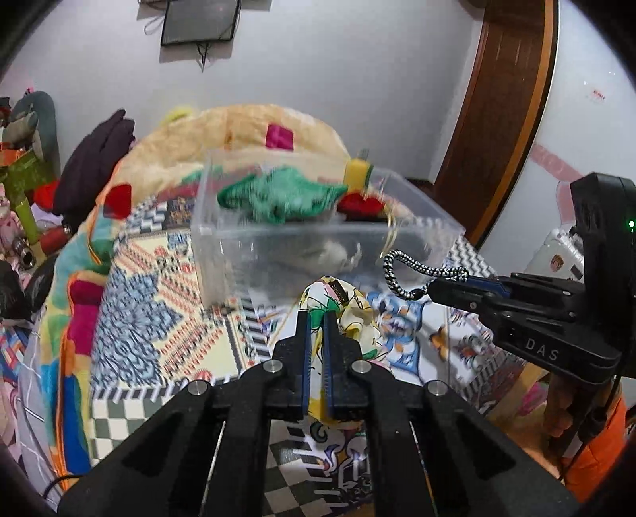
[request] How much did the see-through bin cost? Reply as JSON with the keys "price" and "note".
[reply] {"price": null, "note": "The photo does not show what the bin cost, so I can't tell."}
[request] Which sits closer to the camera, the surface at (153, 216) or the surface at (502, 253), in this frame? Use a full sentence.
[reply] Looking at the surface at (153, 216) and the surface at (502, 253), the camera sits closer to the surface at (153, 216).
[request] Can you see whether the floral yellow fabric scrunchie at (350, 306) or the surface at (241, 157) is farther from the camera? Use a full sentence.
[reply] Between the floral yellow fabric scrunchie at (350, 306) and the surface at (241, 157), the greater distance from the camera belongs to the surface at (241, 157).
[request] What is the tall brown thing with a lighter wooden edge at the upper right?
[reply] It looks like a wooden door with its frame.
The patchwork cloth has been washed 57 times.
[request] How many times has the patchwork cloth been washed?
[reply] 57 times
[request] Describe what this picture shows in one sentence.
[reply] Black gripper jaws hold a patterned piece of fabric in front of a clear plastic bin on a colourful patchwork cloth, with a second gripper holding a black-and-white cord on the right.
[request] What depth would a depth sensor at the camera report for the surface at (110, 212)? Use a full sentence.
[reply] The depth at the surface at (110, 212) is 393 mm.
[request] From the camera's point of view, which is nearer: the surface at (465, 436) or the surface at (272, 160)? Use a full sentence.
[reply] Of the surface at (465, 436) and the surface at (272, 160), nearest the camera position is the surface at (465, 436).
